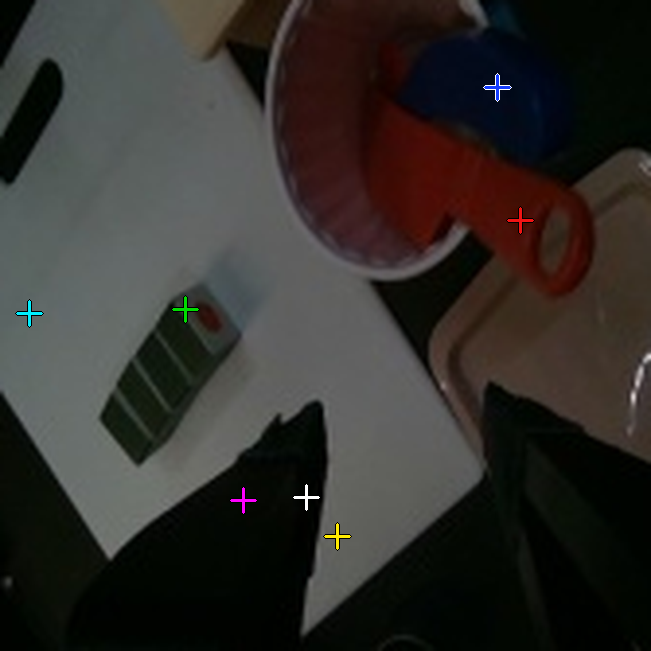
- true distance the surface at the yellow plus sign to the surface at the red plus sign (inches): 10.0
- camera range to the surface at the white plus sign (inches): 4.9
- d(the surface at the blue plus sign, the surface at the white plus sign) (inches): 5.1
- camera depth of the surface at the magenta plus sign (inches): 3.9
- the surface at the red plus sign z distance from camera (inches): 7.4
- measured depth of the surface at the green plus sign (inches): 14.6
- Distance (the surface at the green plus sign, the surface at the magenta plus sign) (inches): 11.1
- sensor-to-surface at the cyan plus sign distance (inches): 17.7
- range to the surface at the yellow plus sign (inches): 15.8
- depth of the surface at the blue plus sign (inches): 7.9
